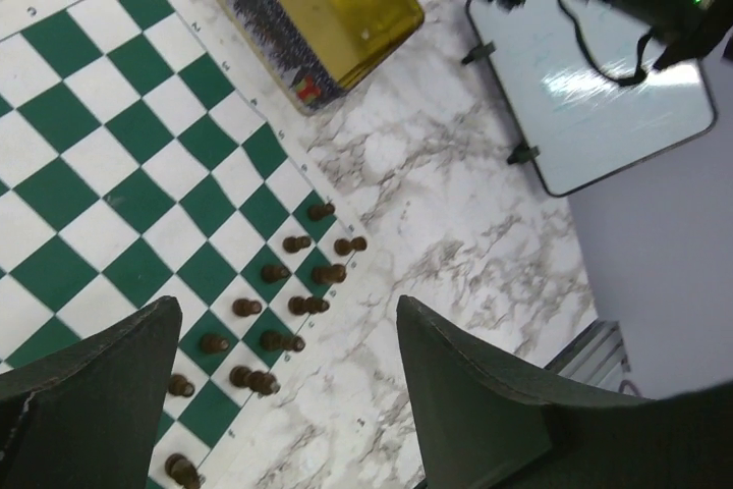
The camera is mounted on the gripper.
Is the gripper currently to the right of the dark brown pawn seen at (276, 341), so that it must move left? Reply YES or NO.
YES
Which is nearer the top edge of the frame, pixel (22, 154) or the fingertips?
Pixel (22, 154) is nearer the top of the frame than the fingertips.
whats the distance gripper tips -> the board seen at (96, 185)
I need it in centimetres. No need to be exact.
The gap is 22 cm.
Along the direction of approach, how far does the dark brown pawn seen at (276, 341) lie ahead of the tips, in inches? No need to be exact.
I'd say 4 in.
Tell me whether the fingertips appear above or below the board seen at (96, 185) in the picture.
In the picture, the fingertips are below the board seen at (96, 185).
